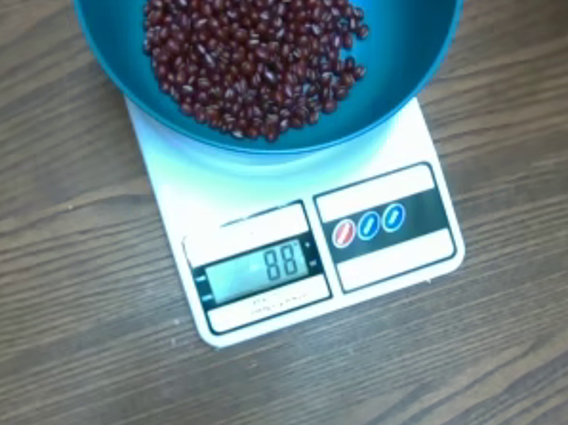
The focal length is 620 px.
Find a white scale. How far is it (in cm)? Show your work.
Pixel: (311, 231)
Endpoints: (166, 227), (432, 146)
Span in the image = sqrt((432 - 166)^2 + (227 - 146)^2) = 278 px
Actual span ≈ 15.1 cm
Distance from the camera = focal length * actual span / span in the image = 620 * 15.1 / 278 = 33.7 cm
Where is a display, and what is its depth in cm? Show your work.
Pixel: (269, 265)
Endpoints: (210, 286), (304, 255)
Span in the image = sqrt((304 - 210)^2 + (286 - 255)^2) = 99 px
Actual span ≈ 5.3 cm
Distance from the camera = focal length * actual span / span in the image = 620 * 5.3 / 99 = 33.2 cm
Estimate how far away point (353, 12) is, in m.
0.33
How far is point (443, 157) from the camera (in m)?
0.36
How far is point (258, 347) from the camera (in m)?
0.34
